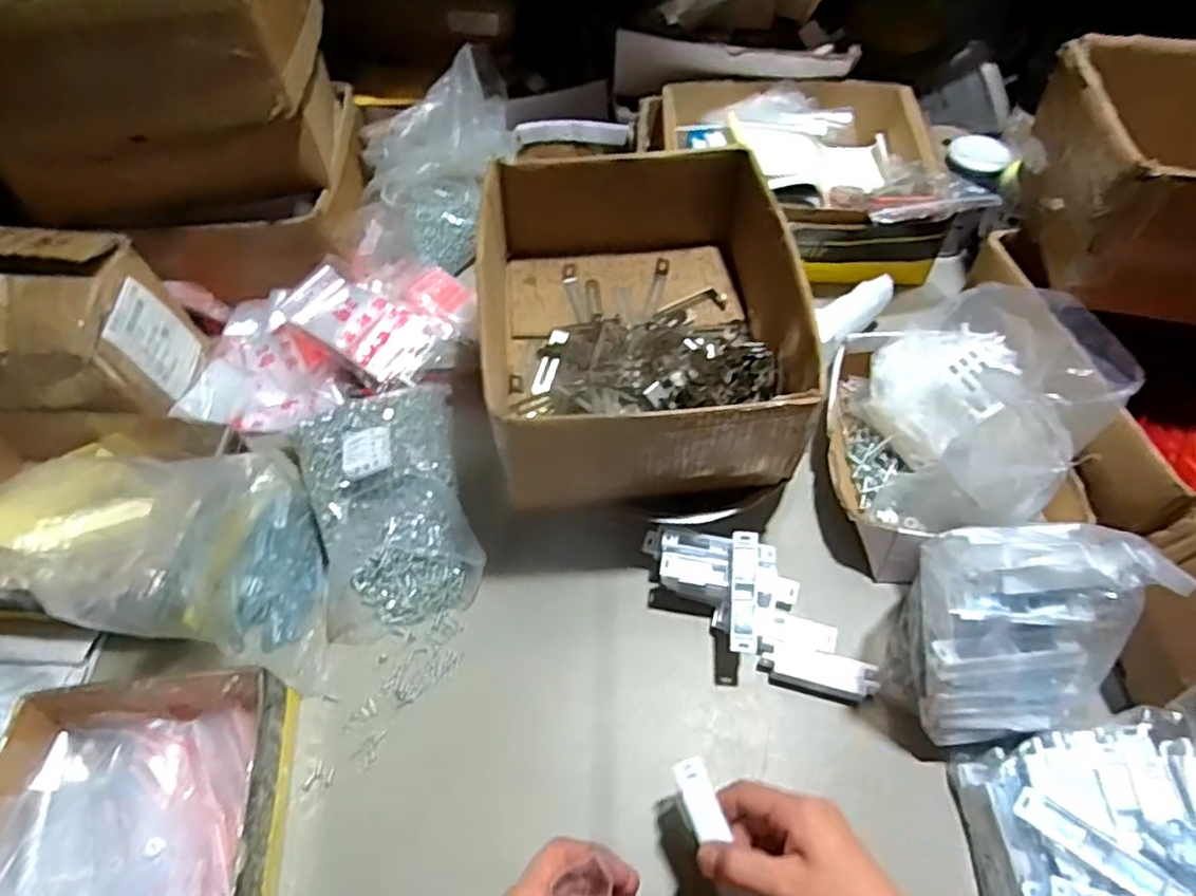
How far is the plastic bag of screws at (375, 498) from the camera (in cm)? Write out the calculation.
Edge pixels: (354, 399), (407, 633)
Real size ≈ 21.4 cm
Apparent size = √((407 - 354)² + (633 - 399)²) = 240 px
Focal length ≈ 710 px
Distance = focal length · real size / apparent size = 710 · 21.4 / 240 = 63.3 cm
